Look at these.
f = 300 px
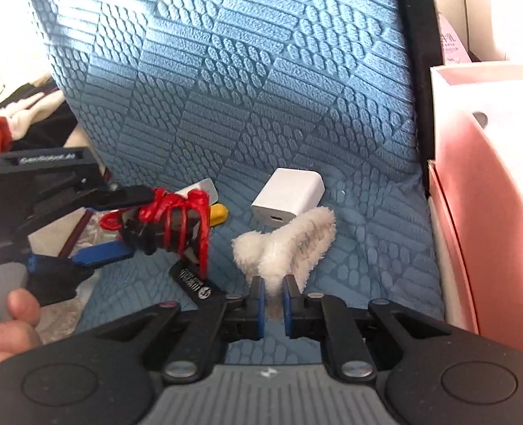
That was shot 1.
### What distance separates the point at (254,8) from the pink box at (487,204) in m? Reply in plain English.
It's about 0.197 metres.

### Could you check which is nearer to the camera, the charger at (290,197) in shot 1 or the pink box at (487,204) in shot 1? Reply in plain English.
The pink box is nearer.

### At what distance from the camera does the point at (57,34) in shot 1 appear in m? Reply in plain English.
0.210 metres or so.

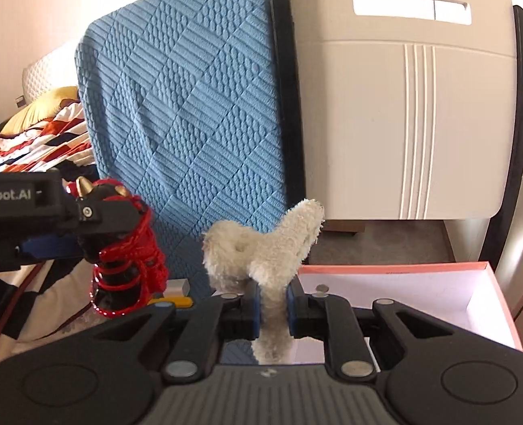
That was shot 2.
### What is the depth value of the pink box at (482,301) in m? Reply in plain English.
Around 0.338 metres.

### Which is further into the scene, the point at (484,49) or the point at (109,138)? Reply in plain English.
It would be the point at (109,138).

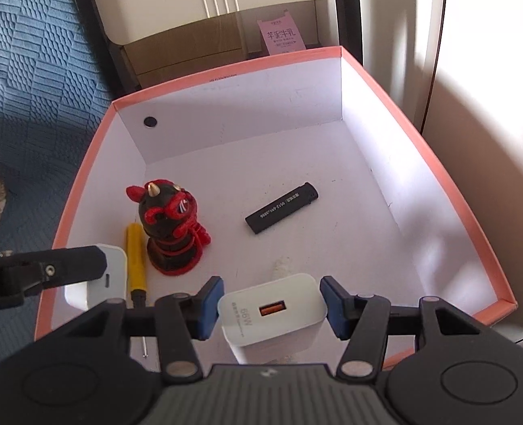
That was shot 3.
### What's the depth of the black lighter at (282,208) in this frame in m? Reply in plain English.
Estimated at 0.308 metres.

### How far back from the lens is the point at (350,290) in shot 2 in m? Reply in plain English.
It's about 0.409 metres away.

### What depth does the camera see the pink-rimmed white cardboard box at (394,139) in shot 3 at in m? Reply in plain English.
It's roughly 0.239 metres from the lens.

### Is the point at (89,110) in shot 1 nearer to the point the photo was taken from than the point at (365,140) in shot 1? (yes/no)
no

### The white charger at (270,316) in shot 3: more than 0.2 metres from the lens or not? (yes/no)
no

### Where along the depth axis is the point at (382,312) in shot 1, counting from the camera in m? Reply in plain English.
Approximately 0.080 metres.

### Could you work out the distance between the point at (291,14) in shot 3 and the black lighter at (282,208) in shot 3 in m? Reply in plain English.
approx 1.124 metres

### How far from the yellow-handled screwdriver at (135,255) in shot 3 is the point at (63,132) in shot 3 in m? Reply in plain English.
About 0.272 metres apart.

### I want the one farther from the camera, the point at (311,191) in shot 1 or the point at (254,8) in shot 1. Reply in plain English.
The point at (311,191) in shot 1 sits farther back.

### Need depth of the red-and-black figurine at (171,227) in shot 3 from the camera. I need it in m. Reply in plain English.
About 0.257 metres.

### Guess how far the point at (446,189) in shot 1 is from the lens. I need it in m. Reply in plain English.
0.182 metres from the camera.

